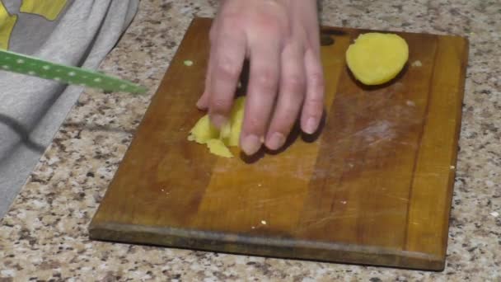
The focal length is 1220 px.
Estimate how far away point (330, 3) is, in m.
1.092
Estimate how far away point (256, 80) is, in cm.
84.0
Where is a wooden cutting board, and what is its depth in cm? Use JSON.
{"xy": [311, 176], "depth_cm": 86.1}
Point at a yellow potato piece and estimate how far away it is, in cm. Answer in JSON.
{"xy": [376, 57], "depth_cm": 95.7}
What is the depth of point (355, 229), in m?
0.817
